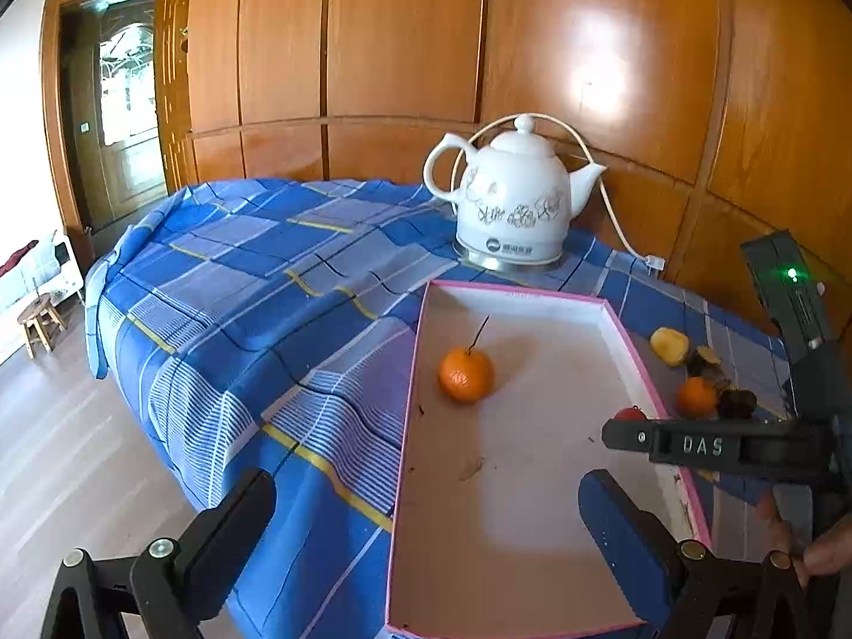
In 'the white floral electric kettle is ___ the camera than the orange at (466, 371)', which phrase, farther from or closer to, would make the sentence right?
Farther from

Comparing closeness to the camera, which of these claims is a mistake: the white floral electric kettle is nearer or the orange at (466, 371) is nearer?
The white floral electric kettle is nearer

